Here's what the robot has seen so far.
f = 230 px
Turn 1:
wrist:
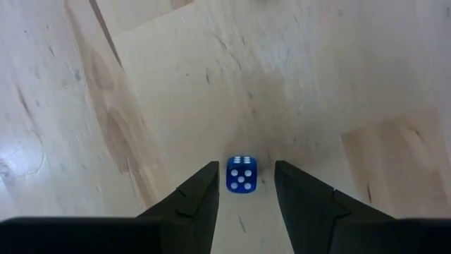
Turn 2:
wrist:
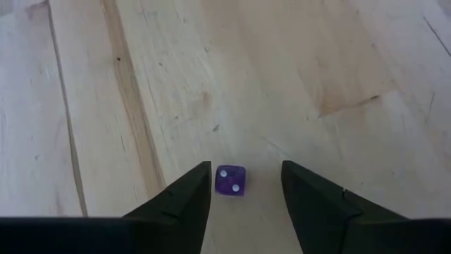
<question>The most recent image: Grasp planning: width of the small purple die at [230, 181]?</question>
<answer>1.3cm</answer>
